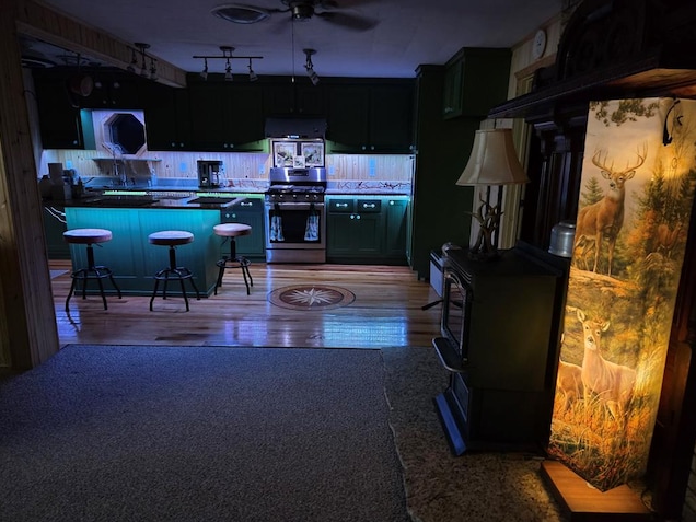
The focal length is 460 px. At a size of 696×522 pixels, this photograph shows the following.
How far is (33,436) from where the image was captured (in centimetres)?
233

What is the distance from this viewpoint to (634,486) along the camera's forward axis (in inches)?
76.8

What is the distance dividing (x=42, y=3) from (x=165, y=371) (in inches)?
103

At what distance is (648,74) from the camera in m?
1.45

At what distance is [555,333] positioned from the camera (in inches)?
81.0

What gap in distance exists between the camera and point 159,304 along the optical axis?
171 inches

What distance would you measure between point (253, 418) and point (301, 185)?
14.0 feet

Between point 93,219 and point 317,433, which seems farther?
point 93,219

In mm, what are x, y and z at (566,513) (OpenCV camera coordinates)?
(879, 1017, 1837)

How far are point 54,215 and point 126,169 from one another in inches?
45.2

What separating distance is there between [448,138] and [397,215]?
1.24m

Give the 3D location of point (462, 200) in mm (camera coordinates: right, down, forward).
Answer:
(1323, -695, 5282)

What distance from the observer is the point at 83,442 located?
2.27 m

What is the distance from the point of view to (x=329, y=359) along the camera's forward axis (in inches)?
127

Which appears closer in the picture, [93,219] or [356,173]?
[93,219]

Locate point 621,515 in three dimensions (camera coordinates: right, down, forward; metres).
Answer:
(1.07, 1.00, 1.79)

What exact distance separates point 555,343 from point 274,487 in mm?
1405

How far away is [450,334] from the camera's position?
239 cm

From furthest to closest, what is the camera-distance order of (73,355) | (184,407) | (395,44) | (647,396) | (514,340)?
(395,44) > (73,355) > (184,407) > (514,340) > (647,396)

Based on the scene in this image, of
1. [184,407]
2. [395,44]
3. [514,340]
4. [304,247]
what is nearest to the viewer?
[514,340]

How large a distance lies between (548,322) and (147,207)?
369 cm

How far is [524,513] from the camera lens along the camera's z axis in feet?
6.09

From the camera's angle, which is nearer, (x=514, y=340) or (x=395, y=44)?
(x=514, y=340)
